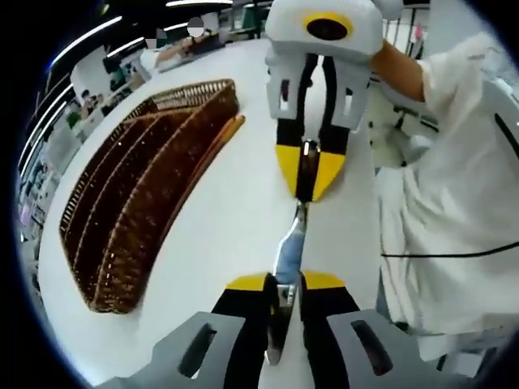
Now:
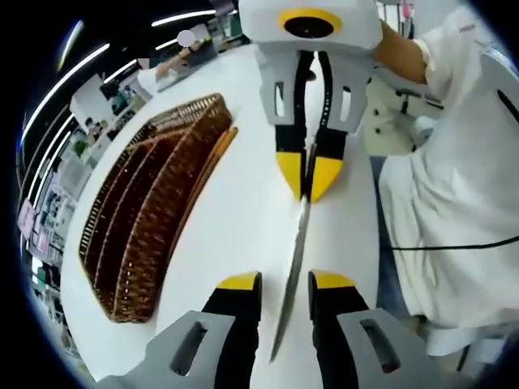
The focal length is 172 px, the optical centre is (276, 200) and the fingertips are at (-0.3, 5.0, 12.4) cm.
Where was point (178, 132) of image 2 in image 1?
[185, 110]
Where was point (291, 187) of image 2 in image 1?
[288, 181]
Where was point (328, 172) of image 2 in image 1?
[331, 167]
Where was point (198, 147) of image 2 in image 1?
[203, 129]
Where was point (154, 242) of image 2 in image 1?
[145, 224]
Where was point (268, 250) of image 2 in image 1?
[262, 246]
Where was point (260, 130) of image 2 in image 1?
[267, 122]
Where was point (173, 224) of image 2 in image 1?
[168, 207]
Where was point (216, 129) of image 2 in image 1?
[223, 114]
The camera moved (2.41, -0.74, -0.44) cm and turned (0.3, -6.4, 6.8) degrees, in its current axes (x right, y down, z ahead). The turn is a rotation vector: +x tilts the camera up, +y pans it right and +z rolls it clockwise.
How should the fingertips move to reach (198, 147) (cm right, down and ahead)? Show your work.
In image 1: (203, 129)
Lens distortion: large, but it has little effect on this depth
Corrected for the turn = (203, 129) rotated by (-0.3, 6.4, -6.8) degrees = (217, 141)
Shift in x = 217 - 198 = 19 px
Pixels from centre = 217 - 276 = -59 px
Depth = (focal length * move right - pixels from centre * move ahead) / shift = (172 * 2.41 - (-59) * (-0.44)) / 19 = (414.52 - 25.96) / 19 = 388.56 / 19 = 20.5 cm
Right of the camera: about -10.5 cm
Down from the camera: about -7.1 cm
From the fingertips = (right, down, depth) - fingertips = (-10.5, -7.1, 20.5) - (-0.3, 5.0, 12.4) = (-10.2, -12.1, 8.1) cm
Between the fingers? no
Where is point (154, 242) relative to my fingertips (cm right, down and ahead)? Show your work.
In image 1: (145, 224)
Lens distortion: too large to triangulate
Estimated depth: about 14.5 cm
Right of the camera: about -13.1 cm
Down from the camera: about 4.5 cm
From the fingertips = (right, down, depth) - fingertips = (-13.1, 4.5, 14.5) - (-0.3, 5.0, 12.4) = (-12.8, -0.5, 2.1) cm
Between the fingers? no
